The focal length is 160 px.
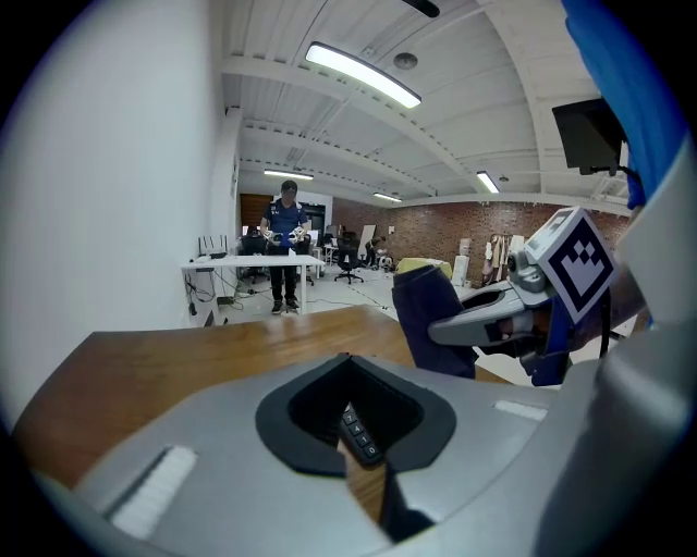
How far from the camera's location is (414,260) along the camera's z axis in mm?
2733

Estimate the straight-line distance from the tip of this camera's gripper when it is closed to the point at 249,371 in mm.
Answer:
315

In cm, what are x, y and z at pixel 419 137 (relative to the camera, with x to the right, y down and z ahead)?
(115.4, -223.3, 204.1)

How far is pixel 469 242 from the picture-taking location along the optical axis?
12.837ft

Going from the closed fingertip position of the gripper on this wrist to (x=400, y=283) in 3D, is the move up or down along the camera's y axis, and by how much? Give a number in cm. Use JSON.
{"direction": "up", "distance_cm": 4.6}

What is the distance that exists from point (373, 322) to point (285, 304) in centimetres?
201.4

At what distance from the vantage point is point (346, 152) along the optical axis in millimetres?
2962

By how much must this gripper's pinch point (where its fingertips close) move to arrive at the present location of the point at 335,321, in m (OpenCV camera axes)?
(-0.047, 0.097, 0.425)

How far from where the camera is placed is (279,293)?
2.121 metres

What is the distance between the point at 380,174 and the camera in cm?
406.5

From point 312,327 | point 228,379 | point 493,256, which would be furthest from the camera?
point 493,256

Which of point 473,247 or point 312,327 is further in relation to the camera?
point 473,247

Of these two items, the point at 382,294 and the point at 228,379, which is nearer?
the point at 228,379

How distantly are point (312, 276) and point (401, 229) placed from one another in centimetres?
388.1

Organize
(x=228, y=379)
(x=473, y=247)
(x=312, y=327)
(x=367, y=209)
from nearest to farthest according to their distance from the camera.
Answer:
1. (x=228, y=379)
2. (x=312, y=327)
3. (x=473, y=247)
4. (x=367, y=209)

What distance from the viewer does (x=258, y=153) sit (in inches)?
117.34

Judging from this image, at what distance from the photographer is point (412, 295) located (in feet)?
0.553

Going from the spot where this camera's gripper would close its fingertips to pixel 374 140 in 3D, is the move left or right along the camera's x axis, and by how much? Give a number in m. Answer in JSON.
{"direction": "right", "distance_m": 0.488}

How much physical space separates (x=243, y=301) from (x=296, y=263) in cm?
140.6

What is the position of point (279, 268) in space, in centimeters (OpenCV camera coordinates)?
(-88.7, -10.8, 203.8)

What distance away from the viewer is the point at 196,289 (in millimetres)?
1133

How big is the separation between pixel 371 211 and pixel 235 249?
5238 millimetres

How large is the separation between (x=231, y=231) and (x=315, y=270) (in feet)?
7.207

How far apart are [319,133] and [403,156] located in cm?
183.1

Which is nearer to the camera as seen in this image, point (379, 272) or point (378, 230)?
point (379, 272)

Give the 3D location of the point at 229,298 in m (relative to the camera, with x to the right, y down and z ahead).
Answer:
(-1.698, 0.319, 2.051)

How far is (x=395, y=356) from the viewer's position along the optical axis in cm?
37.8
